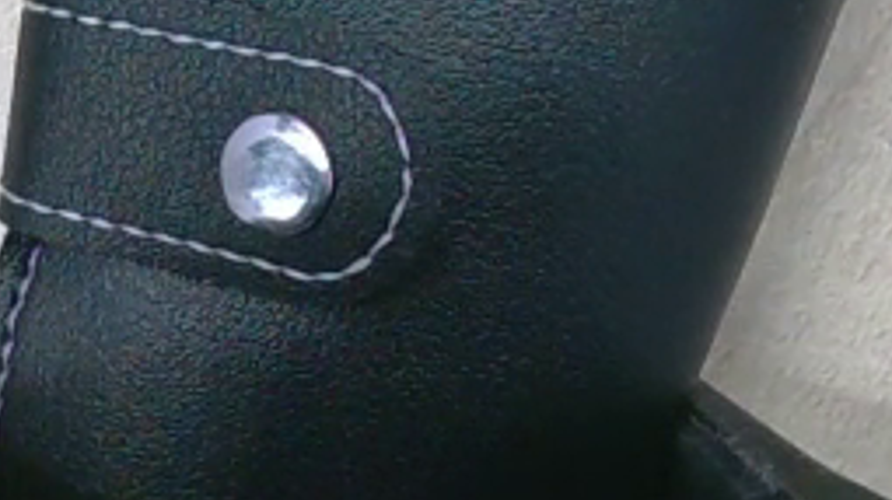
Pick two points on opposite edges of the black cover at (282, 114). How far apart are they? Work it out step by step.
Physical size ≈ 6.3 cm
Edges: (30, 39), (744, 252)
Apparent size = sqrt((744 - 30)^2 + (252 - 39)^2) = 745 px
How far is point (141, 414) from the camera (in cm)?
11.3
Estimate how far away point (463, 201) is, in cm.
10.9
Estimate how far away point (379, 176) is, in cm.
10.7
